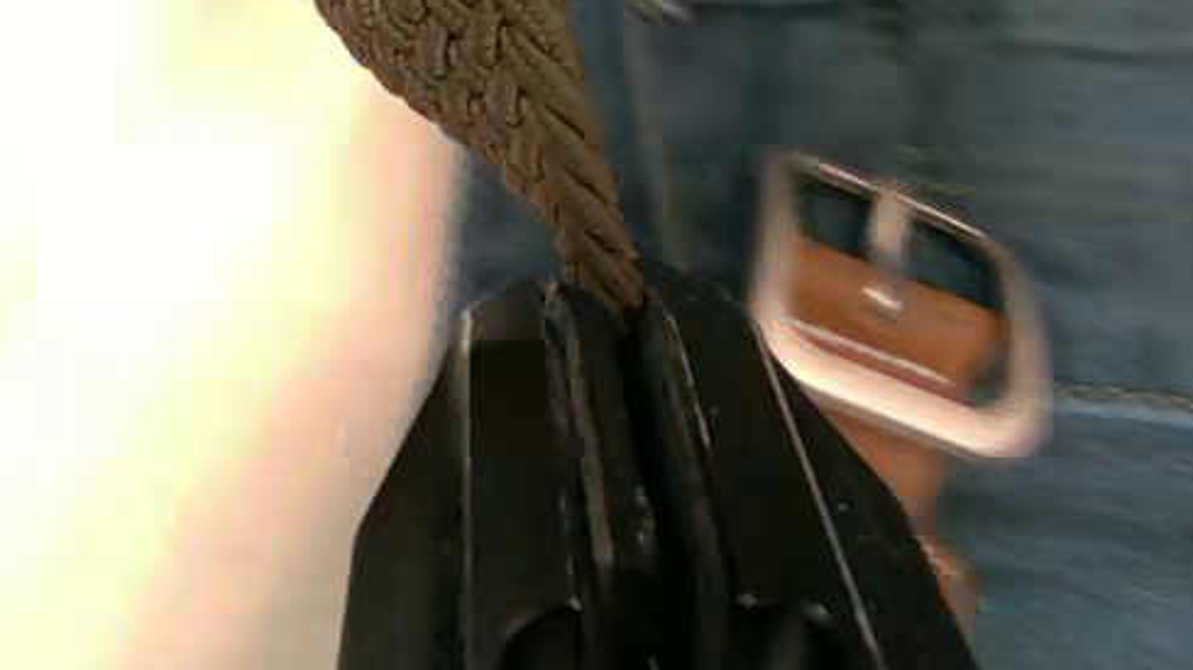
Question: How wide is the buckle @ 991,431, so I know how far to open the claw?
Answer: 4.1 centimetres.

